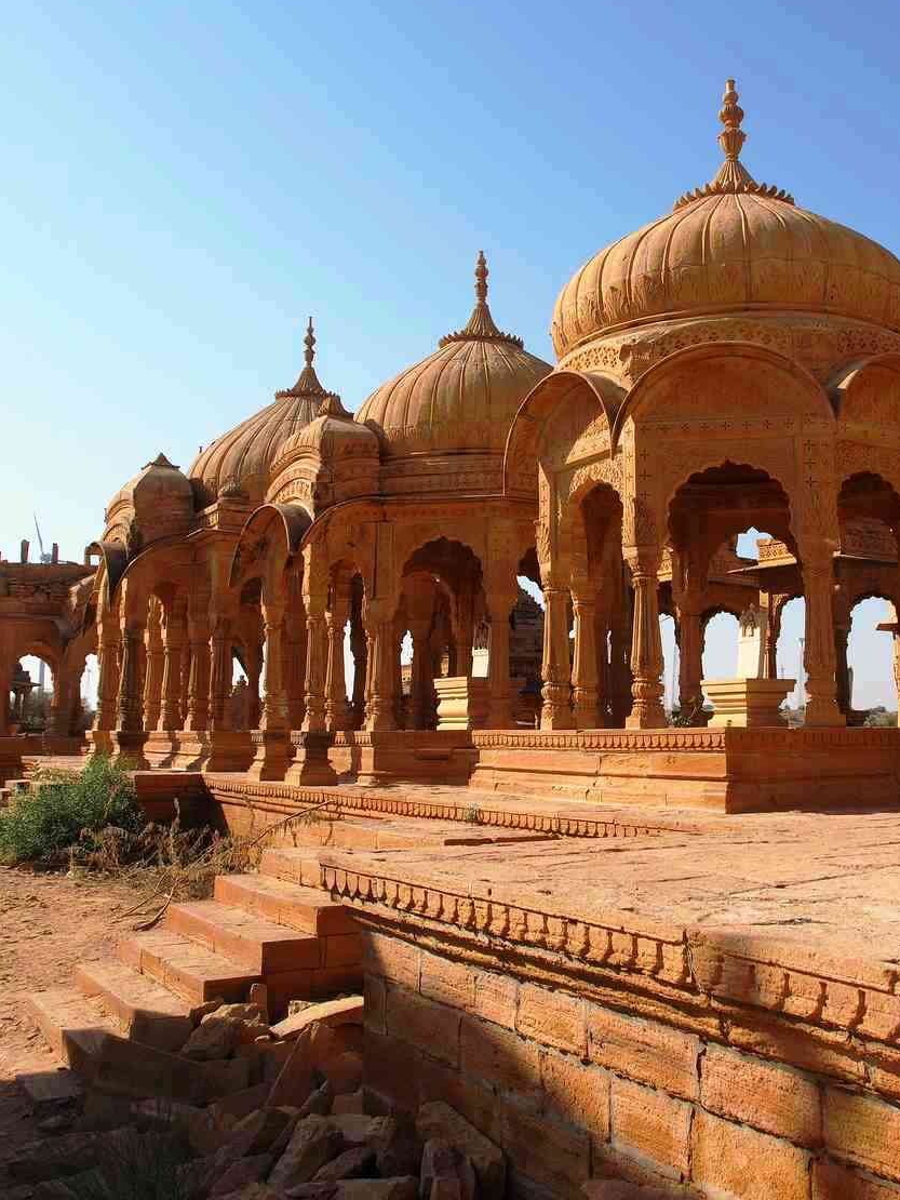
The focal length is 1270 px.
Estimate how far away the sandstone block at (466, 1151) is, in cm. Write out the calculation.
Opposite edges: (443, 1102), (443, 1199)
True size ≈ 30.7 cm
Apparent size = 1199 - 1102 = 97 px
Depth = focal length × true size / apparent size = 1270 × 30.7 / 97 = 401.9 cm
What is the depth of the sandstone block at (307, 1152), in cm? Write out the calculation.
Opposite edges: (328, 1115), (287, 1189)
True size ≈ 26.3 cm
Apparent size = √((328 - 287)² + (1189 - 1115)²) = 85 px
Depth = focal length × true size / apparent size = 1270 × 26.3 / 85 = 393.0 cm
